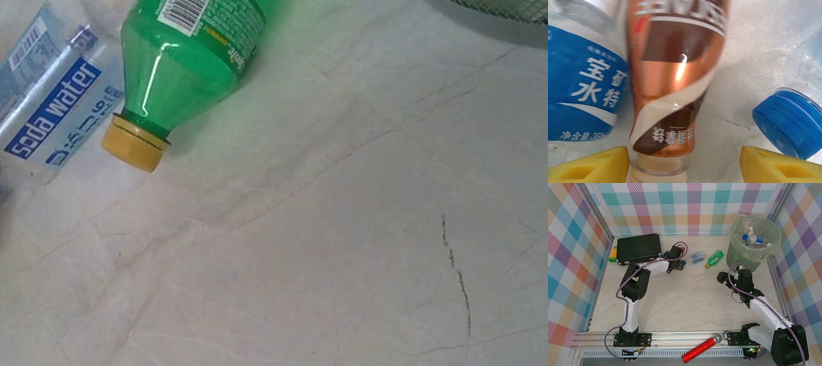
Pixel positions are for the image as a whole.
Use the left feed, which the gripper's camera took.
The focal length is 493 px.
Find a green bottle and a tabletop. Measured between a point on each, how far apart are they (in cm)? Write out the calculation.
Green bottle: at (208, 14), depth ≈ 21.5 cm
Tabletop: at (322, 316), depth ≈ 20.4 cm
Difference in the image plane ≈ 13.9 cm
Depth difference = 21.5 − 20.4 = 1.1 cm
Total distance = √(difference in the image plane² + depth difference²) = √(13.9² + 1.1²) = 13.9 cm
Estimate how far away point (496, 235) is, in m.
0.174
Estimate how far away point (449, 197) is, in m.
0.186
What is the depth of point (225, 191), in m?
0.248
